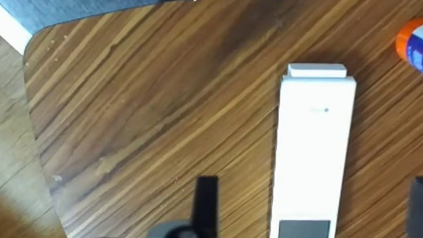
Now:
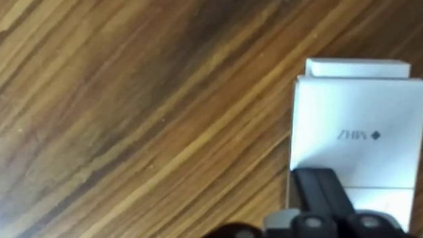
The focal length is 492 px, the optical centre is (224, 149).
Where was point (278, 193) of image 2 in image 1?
[271, 138]
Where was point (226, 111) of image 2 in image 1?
[244, 89]
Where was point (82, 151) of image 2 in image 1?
[159, 113]
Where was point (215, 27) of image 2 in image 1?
[239, 42]
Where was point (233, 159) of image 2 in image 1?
[248, 117]
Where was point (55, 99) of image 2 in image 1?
[144, 83]
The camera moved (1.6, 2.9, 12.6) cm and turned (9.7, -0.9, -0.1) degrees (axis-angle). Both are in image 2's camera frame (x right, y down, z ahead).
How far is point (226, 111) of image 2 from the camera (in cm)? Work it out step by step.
Match in image 1: (244, 89)
Lens distortion: small
Corrected for the turn = (244, 89) rotated by (-9.7, 0.9, 0.1) degrees = (252, 173)
Disparity in y = 173 − 111 = 62 px
Pixels from centre = 173 − 149 = 24 px
Depth = (focal length × move down − pixels from centre × move ahead) / disparity = (492 × 2.9 − 24 × 12.6) / 62 = (1426.8 − 302.4) / 62 = 1124.4 / 62 = 18.1 cm
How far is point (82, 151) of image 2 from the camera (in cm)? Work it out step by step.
Match in image 1: (159, 113)
Lens distortion: small
Corrected for the turn = (159, 113) rotated by (-9.7, 0.9, 0.1) degrees = (167, 196)
Disparity in x = 167 − 82 = 85 px
Pixels from centre = 167 − 224 = -57 px
Depth = (focal length × move right − pixels from centre × move ahead) / disparity = (492 × 1.6 − (-57) × 12.6) / 85 = (787.2 − (-718.2)) / 85 = 1505.4 / 85 = 17.7 cm
